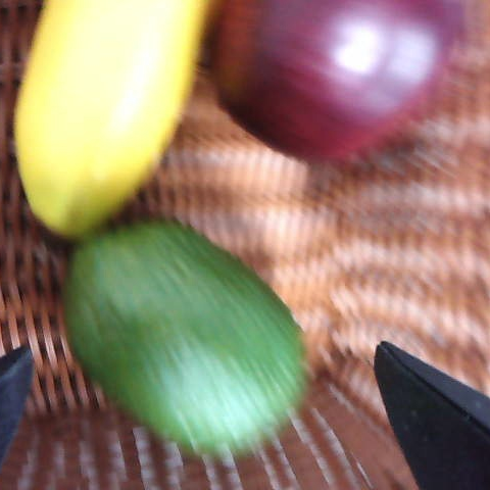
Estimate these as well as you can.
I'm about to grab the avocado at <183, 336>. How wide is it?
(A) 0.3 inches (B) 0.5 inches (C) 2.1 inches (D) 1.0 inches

C

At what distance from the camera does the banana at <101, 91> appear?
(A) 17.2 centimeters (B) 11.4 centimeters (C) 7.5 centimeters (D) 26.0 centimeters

B

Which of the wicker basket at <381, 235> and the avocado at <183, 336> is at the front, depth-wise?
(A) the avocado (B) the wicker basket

A

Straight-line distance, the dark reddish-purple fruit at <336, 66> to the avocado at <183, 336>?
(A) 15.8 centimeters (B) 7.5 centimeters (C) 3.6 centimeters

B

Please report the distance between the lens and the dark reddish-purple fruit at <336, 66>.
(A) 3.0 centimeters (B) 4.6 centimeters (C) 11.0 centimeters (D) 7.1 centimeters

C

